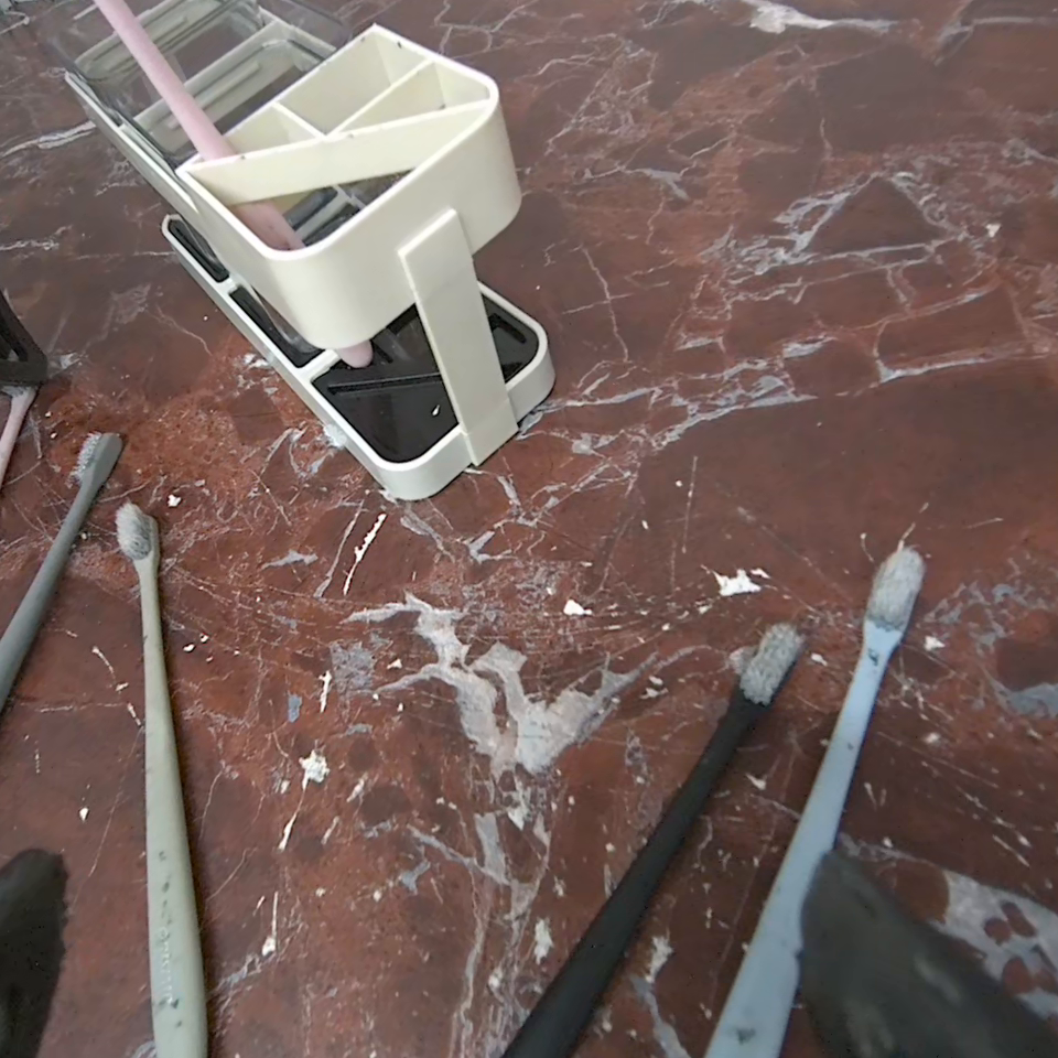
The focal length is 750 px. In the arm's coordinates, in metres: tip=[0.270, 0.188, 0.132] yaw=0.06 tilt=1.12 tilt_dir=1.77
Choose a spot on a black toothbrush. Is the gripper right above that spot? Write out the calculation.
Black toothbrush: pixel (541, 1048)
Spot straight below the gripper: (560, 967)
Offset right in the picture ≈ -0.006 m
Offset up in the picture ≈ -0.016 m
Picture right, in the arm's axes = (cos(yaw), sin(yaw)) = (cos(0.06), sin(0.06)) = (0.998, 0.060)
Picture up, in the arm's axes = (-sin(yaw), cos(yaw)) = (-0.060, 0.998)
Move = offset right · picture right + offset up · picture up = -0.006 · (0.998, 0.060) + (-0.016) · (-0.060, 0.998) = (-0.005, -0.016) m
Goal = tip + move = (0.270, 0.188) + (-0.005, -0.016) = (0.265, 0.172) m
Length of the move = √((-0.005)² + (-0.016)²) = 0.017 m
Lined up (within 0.02 m)? 0.017 < 0.02, so yes
